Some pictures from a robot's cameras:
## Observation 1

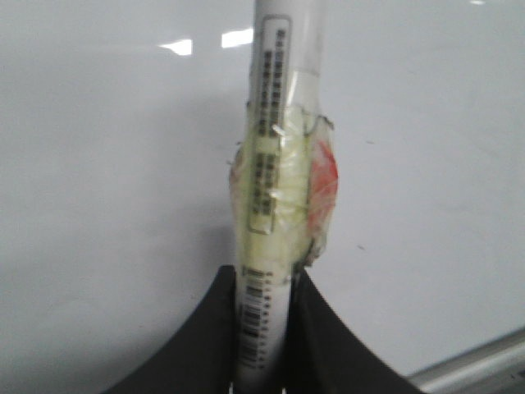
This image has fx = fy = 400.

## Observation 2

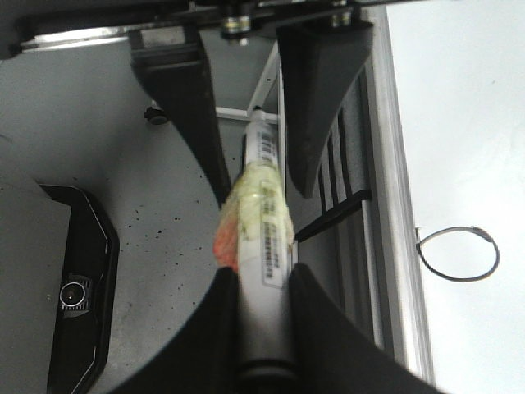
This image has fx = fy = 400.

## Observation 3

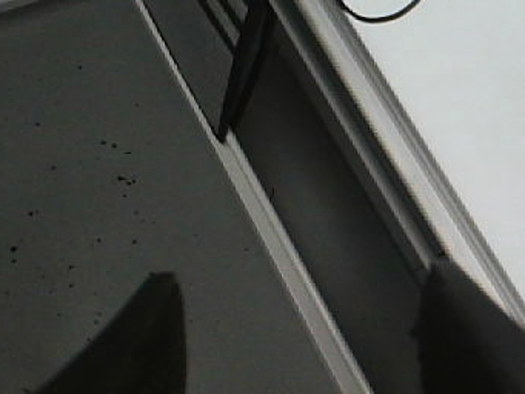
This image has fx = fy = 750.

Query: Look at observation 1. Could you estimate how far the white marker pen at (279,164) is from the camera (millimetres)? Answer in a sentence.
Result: From where the picture was taken, the white marker pen at (279,164) is about 80 millimetres away.
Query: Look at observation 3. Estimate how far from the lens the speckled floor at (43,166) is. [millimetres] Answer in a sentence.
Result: The scene depth at the speckled floor at (43,166) is 1151 millimetres.
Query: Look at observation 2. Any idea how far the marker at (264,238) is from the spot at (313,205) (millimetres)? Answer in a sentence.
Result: The segment joining the marker at (264,238) and the spot at (313,205) has a length of 475 millimetres.
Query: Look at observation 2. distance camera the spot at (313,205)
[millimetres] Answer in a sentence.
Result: Along the camera's viewing axis, the spot at (313,205) is 583 millimetres out.
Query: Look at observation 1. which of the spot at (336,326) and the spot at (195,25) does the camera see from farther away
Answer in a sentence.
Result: Comparing the spot at (195,25) and the spot at (336,326), the more distant object is the spot at (195,25).
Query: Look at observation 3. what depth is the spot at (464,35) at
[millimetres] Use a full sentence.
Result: The distance between the camera and the spot at (464,35) comes out to 320 millimetres.
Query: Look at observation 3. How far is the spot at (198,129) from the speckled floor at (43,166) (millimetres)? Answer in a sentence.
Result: The straight-line distance between the spot at (198,129) and the speckled floor at (43,166) is 235 millimetres.
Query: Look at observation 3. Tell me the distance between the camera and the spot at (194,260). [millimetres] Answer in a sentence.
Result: The distance between the lens and the spot at (194,260) is 1139 millimetres.
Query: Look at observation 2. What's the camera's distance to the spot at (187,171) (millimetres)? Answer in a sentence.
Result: The camera is separated from the spot at (187,171) by 1143 millimetres.
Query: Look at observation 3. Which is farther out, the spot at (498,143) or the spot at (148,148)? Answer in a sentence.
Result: Comparing the spot at (148,148) and the spot at (498,143), the more distant object is the spot at (148,148).
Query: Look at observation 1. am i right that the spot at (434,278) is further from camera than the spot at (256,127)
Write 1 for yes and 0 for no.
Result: 1
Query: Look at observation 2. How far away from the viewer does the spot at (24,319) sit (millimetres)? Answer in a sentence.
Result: The z-distance from the camera to the spot at (24,319) is 669 millimetres.
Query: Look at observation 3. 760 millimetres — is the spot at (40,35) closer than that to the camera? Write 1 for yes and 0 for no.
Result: 0
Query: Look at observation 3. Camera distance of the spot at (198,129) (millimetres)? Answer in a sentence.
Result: The distance from the camera to the spot at (198,129) is 1201 millimetres.
